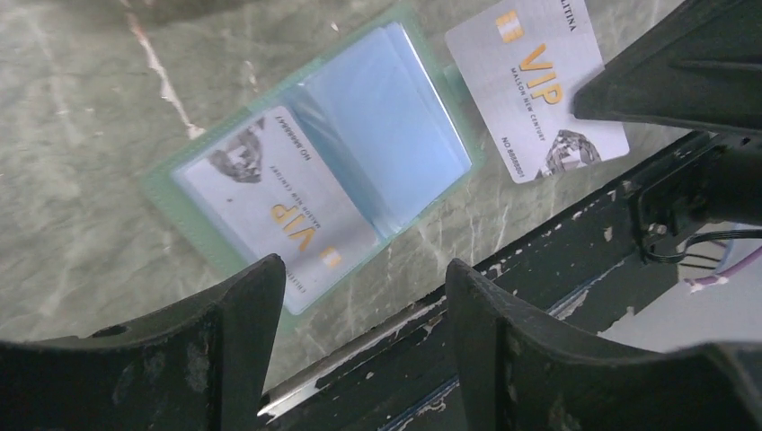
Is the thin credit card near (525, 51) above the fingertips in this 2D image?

yes

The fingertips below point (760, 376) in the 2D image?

no

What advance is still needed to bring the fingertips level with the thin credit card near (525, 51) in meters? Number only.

0.075

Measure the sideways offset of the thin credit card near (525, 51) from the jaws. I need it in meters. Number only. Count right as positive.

0.066

